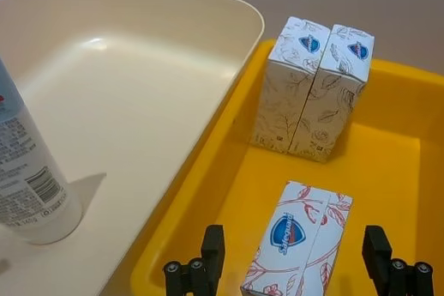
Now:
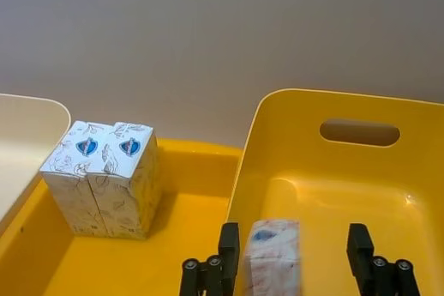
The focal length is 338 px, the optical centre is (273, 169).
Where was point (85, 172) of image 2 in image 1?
[315, 69]
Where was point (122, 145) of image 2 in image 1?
[350, 47]
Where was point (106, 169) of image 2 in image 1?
[341, 68]
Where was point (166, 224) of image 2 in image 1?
[343, 152]
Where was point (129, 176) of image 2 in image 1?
[365, 80]
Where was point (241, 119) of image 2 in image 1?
[438, 52]
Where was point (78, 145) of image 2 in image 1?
[301, 40]
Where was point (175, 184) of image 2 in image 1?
[355, 112]
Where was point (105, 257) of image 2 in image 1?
[283, 173]
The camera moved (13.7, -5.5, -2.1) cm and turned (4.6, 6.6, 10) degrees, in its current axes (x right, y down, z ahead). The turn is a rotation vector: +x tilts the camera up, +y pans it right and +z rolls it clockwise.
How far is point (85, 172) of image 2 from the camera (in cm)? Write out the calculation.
Match in image 1: (315, 69)
Lens distortion: small
With the camera's turn undone = (315, 69) rotated by (-4.6, -6.6, -10) degrees = (260, 96)
Shift in x = 260 - 85 = 175 px
Pixels from centre = 260 - 273 = -13 px
Depth = (focal length * move right - pixels from centre * move ahead) / shift = (338 * 13.7 - (-13) * (-2.1)) / 175 = (4630.6 - 27.3) / 175 = 4603.3 / 175 = 26.3 cm
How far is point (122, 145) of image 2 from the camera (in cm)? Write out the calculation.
Match in image 1: (350, 47)
Lens distortion: small
With the camera's turn undone = (350, 47) rotated by (-4.6, -6.6, -10) degrees = (290, 71)
Shift in x = 290 - 122 = 168 px
Pixels from centre = 290 - 273 = 17 px
Depth = (focal length * move right - pixels from centre * move ahead) / shift = (338 * 13.7 - 17 * (-2.1)) / 168 = (4630.6 - (-35.7)) / 168 = 4666.3 / 168 = 27.8 cm
